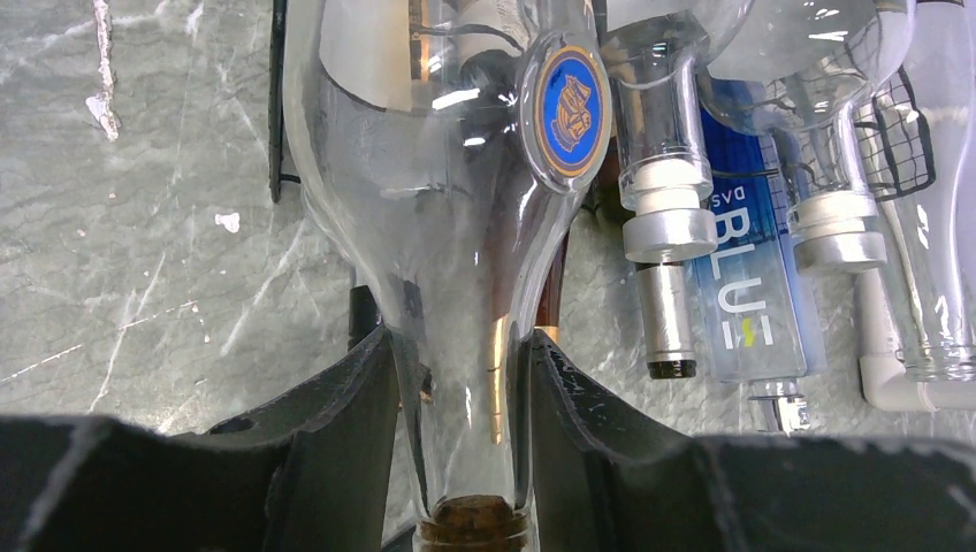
Prompt: From the image, estimate how long the blue-and-gold round badge at (x=567, y=115) really is.
Response: around 2.9 cm

